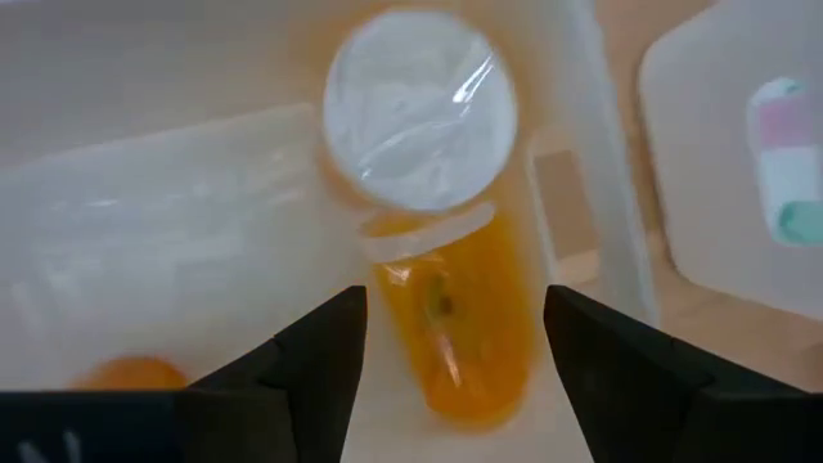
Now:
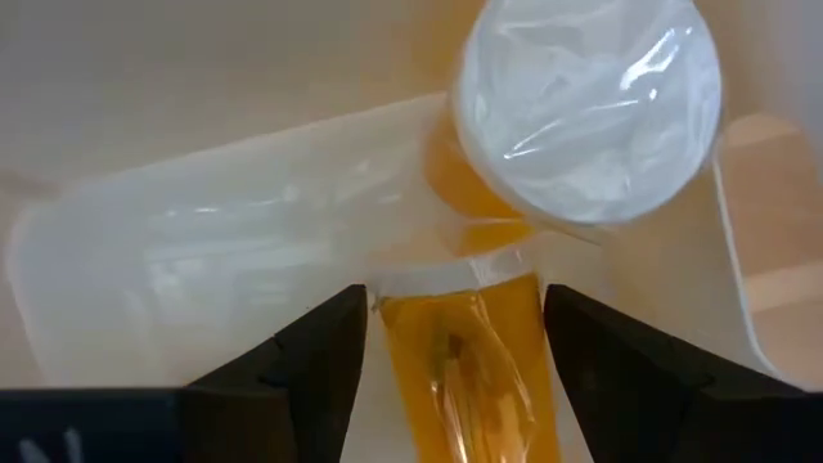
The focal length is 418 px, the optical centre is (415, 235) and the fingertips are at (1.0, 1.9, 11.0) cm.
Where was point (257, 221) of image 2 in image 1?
[168, 213]
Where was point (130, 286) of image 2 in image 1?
[30, 278]
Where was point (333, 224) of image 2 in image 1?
[255, 212]
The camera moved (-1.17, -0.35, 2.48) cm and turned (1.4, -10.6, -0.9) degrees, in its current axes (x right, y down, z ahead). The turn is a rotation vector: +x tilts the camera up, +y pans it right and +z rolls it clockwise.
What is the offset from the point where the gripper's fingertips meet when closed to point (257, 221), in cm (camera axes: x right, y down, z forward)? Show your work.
Match in image 1: (168, 213)
Lens distortion: small
With the camera's turn undone = (168, 213) rotated by (-1.4, 10.6, 0.9) degrees = (263, 222)
Parallax in x = 263 - 257 = 6 px, too small to triangulate
Depth by eye ≈ 12.4 cm
Right of the camera = (x - centre x) · depth / focal length = (257 - 415) · 12.4 / 418 = -4.7 cm
Down from the camera = (y - centre y) · depth / focal length = (221 - 235) · 12.4 / 418 = -0.4 cm
From the fingertips = (right, down, depth) - fingertips = (-4.7, -0.4, 12.4) - (1.0, 1.9, 11.0) = (-5.7, -2.3, 1.4) cm
Is that point where the fingertips would close? no
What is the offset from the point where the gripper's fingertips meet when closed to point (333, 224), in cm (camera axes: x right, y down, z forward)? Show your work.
Match in image 1: (255, 212)
Lens distortion: small
With the camera's turn undone = (255, 212) rotated by (-1.4, 10.6, 0.9) degrees = (339, 221)
Parallax in x = 339 - 333 = 6 px, too small to triangulate
Depth by eye ≈ 12.7 cm
Right of the camera = (x - centre x) · depth / focal length = (333 - 415) · 12.7 / 418 = -2.5 cm
Down from the camera = (y - centre y) · depth / focal length = (224 - 235) · 12.7 / 418 = -0.3 cm
From the fingertips = (right, down, depth) - fingertips = (-2.5, -0.3, 12.7) - (1.0, 1.9, 11.0) = (-3.5, -2.2, 1.7) cm
Is that point where the fingertips would close? no
